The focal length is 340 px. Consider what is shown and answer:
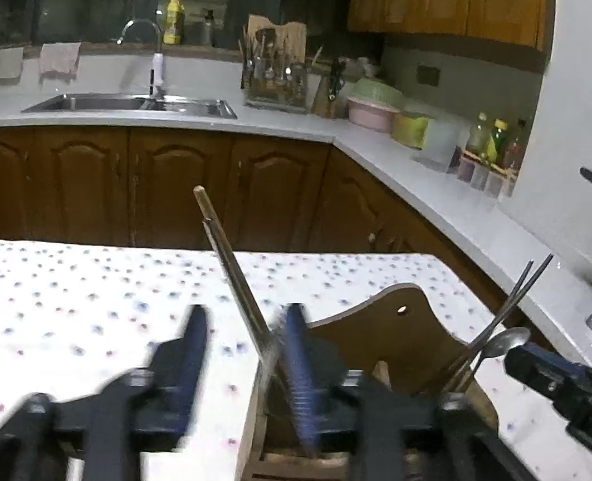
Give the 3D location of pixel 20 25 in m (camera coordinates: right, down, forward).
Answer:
(-1.396, -1.140, 1.093)

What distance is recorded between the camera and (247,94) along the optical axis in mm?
1406

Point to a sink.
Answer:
(131, 103)

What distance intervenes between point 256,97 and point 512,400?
1443 mm

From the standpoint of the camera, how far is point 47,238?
42.31 inches

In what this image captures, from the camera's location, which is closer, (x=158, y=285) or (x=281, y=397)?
(x=281, y=397)

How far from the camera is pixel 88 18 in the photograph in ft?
4.020

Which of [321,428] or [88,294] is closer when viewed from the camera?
[321,428]

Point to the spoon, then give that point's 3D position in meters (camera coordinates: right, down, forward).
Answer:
(504, 342), at (0.131, 0.063, 0.178)

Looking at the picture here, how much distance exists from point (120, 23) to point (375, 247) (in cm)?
157.2

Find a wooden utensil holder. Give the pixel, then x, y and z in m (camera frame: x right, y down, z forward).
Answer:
(292, 478), at (0.004, 0.131, 0.157)

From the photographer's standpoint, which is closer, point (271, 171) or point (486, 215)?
point (486, 215)

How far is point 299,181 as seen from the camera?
4.145ft

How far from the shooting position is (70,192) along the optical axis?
102.1 cm

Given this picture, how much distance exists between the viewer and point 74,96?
121.9cm

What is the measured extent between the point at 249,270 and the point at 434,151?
85.8 centimetres

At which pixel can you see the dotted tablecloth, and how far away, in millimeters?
[64,307], 322 millimeters

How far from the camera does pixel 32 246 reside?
389mm

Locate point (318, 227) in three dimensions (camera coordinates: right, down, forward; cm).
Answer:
(8.6, -5.0, 133.0)

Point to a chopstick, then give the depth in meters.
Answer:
(228, 261), 0.141 meters

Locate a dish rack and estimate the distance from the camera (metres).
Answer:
[276, 77], 1.354 metres

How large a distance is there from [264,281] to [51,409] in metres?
0.401

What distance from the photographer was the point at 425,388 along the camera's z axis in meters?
0.209
